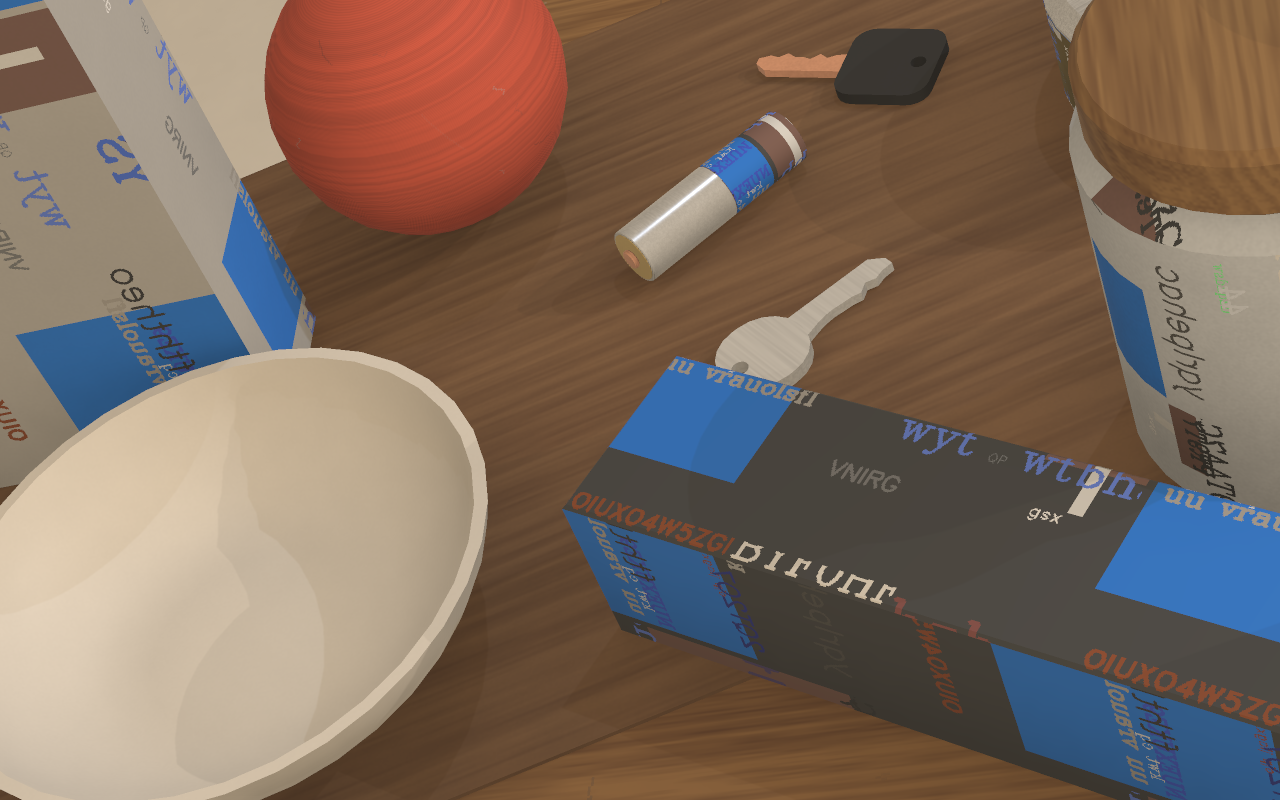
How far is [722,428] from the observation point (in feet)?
1.633

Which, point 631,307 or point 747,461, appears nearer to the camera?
point 747,461

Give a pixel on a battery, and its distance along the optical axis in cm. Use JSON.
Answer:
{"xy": [710, 195], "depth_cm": 59.3}

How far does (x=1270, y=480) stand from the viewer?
47.6 cm

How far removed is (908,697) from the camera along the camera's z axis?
475mm

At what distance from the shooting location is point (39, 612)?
0.560 m

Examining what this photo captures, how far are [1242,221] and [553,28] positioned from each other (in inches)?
8.75

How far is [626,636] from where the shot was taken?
1.716ft

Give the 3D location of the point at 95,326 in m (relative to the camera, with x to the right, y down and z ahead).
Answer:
(-0.124, -0.017, 0.575)

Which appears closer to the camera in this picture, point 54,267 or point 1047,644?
point 1047,644

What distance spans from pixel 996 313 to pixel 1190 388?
0.091m

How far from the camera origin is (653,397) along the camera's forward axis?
51.0cm

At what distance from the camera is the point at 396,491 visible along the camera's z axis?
0.559 metres

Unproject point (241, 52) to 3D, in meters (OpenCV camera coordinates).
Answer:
(-0.383, -0.334, 2.427)

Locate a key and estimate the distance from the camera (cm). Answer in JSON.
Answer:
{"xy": [793, 335], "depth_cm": 56.5}

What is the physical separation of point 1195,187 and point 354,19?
0.745ft

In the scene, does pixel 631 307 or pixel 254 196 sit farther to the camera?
pixel 254 196

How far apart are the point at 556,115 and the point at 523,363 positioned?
0.206 feet

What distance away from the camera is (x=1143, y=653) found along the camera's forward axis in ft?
1.411
